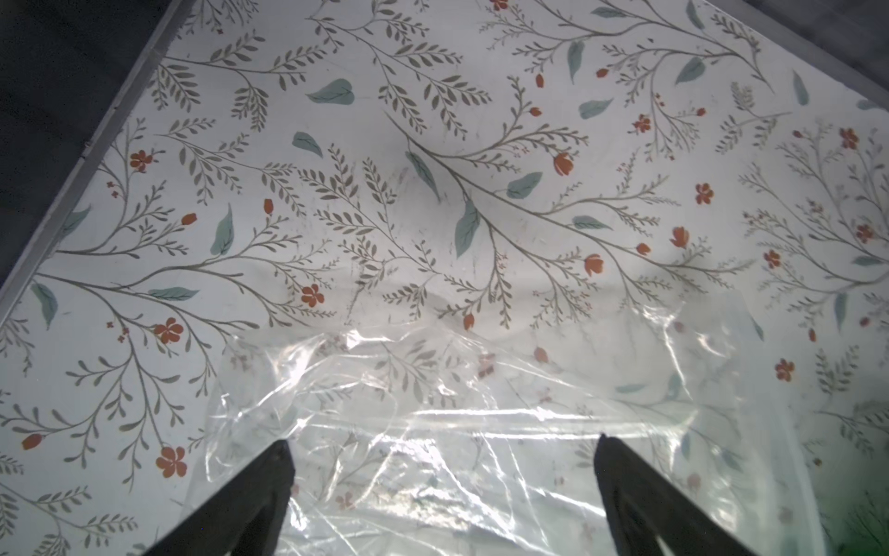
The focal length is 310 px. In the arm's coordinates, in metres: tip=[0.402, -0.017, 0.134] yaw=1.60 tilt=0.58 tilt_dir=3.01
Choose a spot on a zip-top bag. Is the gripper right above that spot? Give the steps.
Zip-top bag: pixel (480, 458)
Going straight down, the gripper lands at: (423, 378)
Error right in the image ≈ 0.040 m
Error up in the image ≈ -0.051 m
Image right, in the arm's axes = (cos(yaw), sin(yaw)) = (cos(1.60), sin(1.60)) = (-0.029, 1.000)
Image up, in the arm's axes = (-sin(yaw), cos(yaw)) = (-1.000, -0.029)
Move = error right × image right + error up × image up = 0.040 × (-0.029, 1.000) + (-0.051) × (-1.000, -0.029) = (0.050, 0.041) m
New position = tip + move = (0.402, -0.017) + (0.050, 0.041) = (0.452, 0.024) m
Length of the move = √(0.050² + 0.041²) = 0.065 m
Lined up (within 0.02 m)? 0.065 ≥ 0.02, so no
